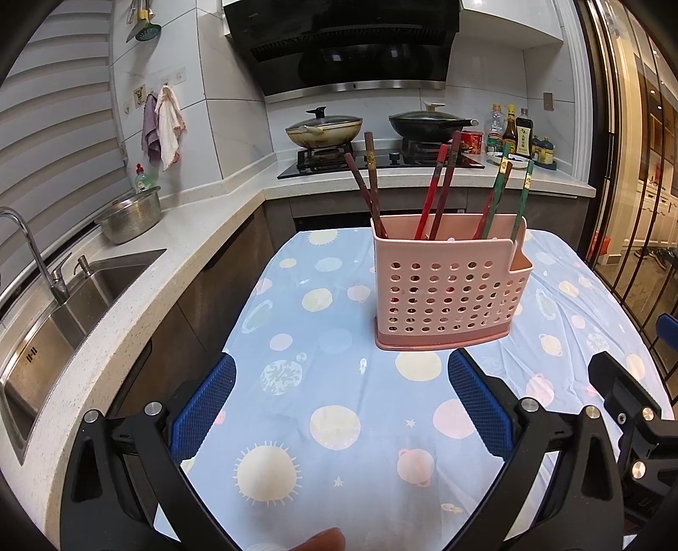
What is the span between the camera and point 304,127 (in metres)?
0.857

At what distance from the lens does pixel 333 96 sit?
1.085m

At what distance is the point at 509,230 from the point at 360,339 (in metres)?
0.233

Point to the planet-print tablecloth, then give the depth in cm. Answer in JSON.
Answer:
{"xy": [339, 424], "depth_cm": 23.1}

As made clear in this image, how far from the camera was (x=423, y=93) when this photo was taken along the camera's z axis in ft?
3.398

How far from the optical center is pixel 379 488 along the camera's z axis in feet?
0.559

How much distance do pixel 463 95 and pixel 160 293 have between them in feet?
4.914

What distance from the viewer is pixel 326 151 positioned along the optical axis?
1009 mm

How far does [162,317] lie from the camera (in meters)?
0.361

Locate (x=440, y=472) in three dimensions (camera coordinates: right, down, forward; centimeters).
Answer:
(9.1, 17.9, 17.3)

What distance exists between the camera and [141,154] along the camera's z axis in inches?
27.95

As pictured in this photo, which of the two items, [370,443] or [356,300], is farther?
[356,300]

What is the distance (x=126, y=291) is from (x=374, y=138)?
125.6cm

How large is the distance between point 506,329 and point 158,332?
534 mm

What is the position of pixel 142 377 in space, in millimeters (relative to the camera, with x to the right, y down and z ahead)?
(-309, 161, 298)

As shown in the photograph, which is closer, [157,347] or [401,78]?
[157,347]

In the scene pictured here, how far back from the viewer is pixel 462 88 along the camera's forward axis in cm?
98.6

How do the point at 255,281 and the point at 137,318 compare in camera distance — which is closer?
the point at 137,318
